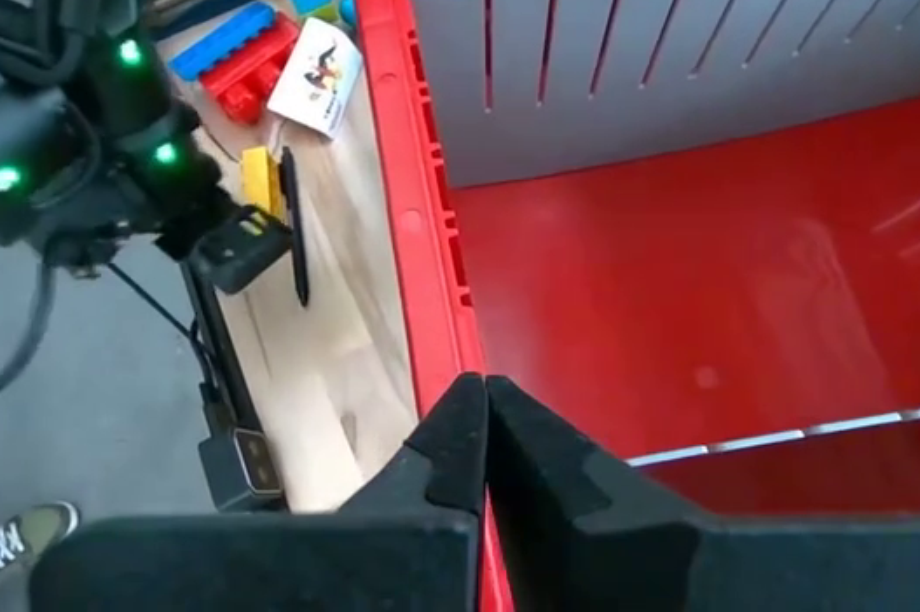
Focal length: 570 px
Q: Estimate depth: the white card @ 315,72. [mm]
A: 442 mm
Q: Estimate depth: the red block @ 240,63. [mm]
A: 445 mm
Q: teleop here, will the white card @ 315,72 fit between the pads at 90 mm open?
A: yep
